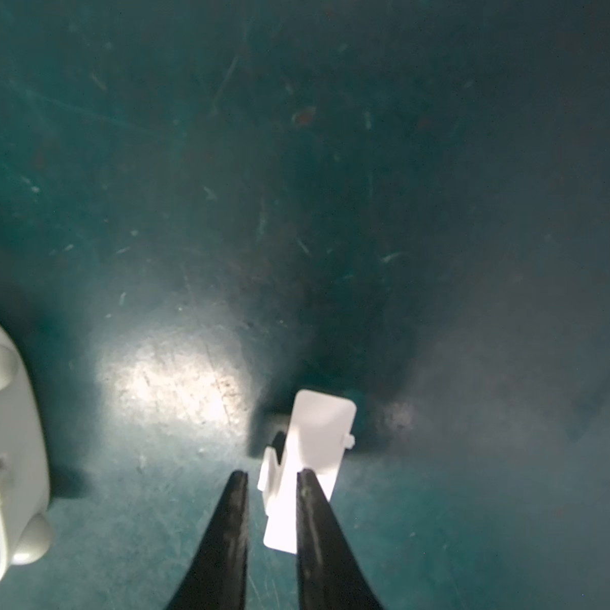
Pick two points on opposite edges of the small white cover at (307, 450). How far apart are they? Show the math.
Physical size ≈ 5.1 cm
Edges: (265, 545), (332, 395)
Size in pixels = √((332 − 265)² + (545 − 395)²) = 164 px
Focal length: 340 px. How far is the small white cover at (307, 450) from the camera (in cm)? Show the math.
Depth = focal length × physical size ÷ size in pixels = 340 × 5.1 ÷ 164 = 10.6 cm
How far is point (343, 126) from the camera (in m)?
0.079
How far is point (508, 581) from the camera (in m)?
0.111
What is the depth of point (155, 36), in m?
0.079
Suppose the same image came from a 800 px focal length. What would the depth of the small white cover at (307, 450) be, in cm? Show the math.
Depth = focal length × physical size ÷ size in pixels = 800 × 5.1 ÷ 164 = 24.9 cm
